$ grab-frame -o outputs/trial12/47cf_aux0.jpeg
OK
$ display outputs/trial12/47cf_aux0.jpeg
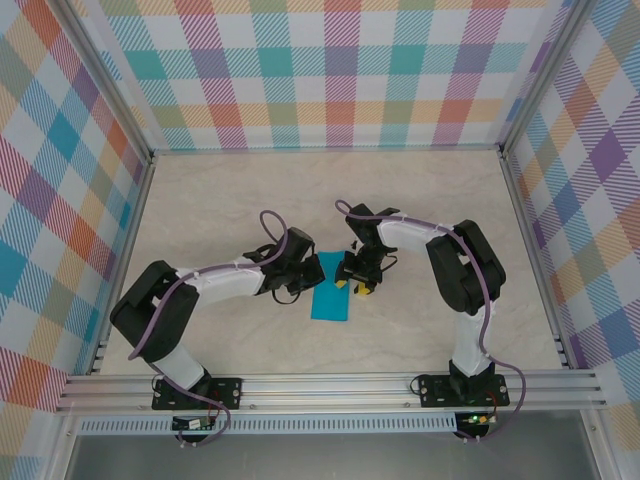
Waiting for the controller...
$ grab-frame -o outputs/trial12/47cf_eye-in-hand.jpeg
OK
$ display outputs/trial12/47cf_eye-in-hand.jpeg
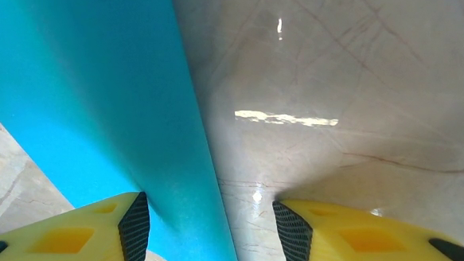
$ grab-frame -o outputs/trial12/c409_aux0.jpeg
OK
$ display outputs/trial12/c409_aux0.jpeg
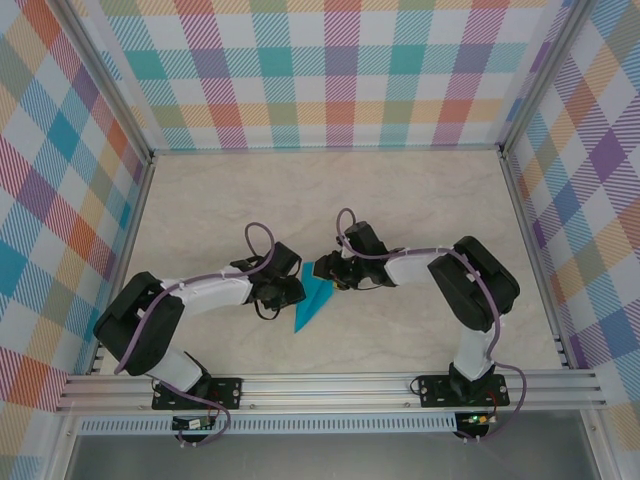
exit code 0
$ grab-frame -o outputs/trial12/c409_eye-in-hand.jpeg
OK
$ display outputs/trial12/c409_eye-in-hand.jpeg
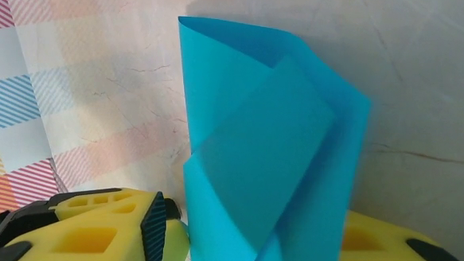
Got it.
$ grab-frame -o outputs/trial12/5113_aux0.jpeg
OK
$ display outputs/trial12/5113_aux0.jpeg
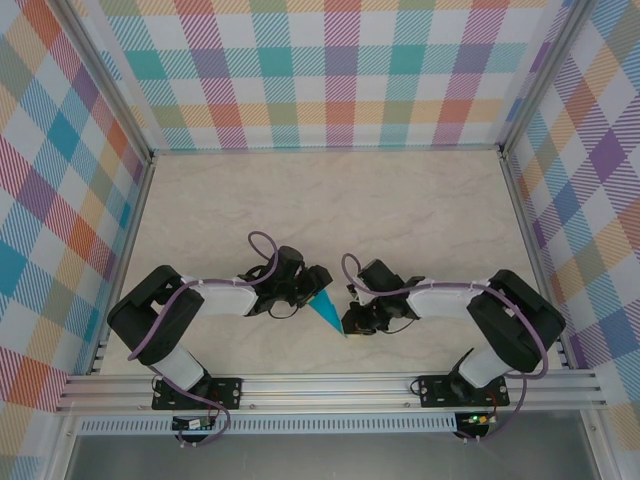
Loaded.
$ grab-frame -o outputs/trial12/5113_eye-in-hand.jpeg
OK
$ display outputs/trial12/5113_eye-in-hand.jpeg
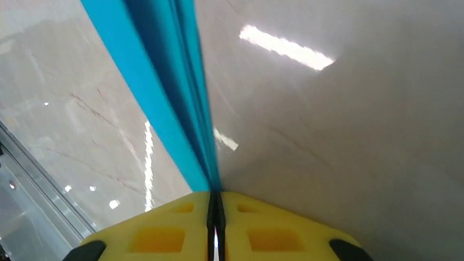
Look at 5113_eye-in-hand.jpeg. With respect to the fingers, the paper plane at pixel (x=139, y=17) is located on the left.
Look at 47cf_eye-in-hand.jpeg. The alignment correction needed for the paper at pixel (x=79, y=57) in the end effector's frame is 2.9 centimetres left and 5.0 centimetres up.
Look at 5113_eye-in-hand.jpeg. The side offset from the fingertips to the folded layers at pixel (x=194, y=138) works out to 0.6 centimetres left.
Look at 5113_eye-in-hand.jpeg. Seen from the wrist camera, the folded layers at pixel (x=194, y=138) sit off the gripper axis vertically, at 2.2 centimetres up.
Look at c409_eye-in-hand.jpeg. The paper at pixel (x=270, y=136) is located 3.2 centimetres from the end effector's fingertips.
